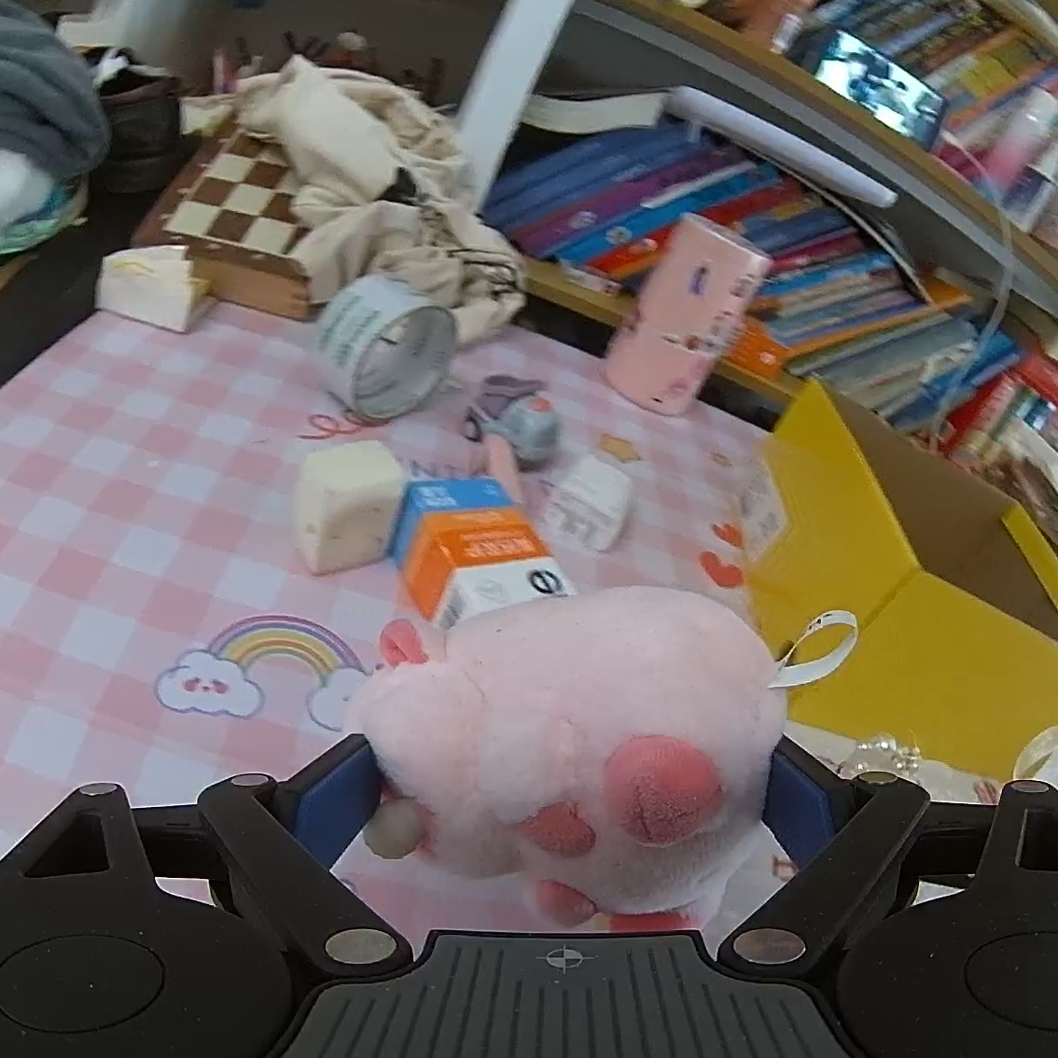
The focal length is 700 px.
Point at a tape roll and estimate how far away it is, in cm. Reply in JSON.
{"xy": [366, 332], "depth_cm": 35.6}
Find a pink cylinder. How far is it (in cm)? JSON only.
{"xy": [707, 277], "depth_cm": 51.0}
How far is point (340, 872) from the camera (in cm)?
21.7
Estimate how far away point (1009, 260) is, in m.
0.649
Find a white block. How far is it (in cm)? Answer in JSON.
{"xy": [350, 492], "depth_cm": 28.5}
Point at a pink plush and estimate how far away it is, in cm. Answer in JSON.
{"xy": [583, 744], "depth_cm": 11.9}
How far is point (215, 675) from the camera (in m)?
0.249
